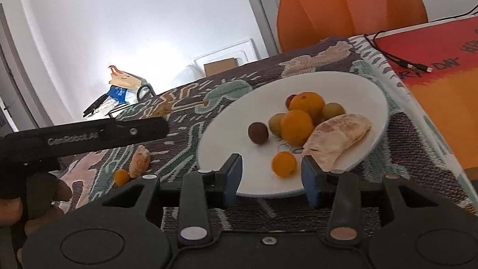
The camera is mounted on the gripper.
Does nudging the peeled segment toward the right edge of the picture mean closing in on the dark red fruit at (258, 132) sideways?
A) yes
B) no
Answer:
B) no
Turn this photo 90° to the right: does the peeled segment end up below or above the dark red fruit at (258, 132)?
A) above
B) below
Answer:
B) below
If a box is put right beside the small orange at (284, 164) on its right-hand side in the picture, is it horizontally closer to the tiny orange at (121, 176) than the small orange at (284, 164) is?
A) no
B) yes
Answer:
A) no
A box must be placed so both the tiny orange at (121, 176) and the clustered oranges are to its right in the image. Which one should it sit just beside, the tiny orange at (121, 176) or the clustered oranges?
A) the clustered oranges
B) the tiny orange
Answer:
B) the tiny orange
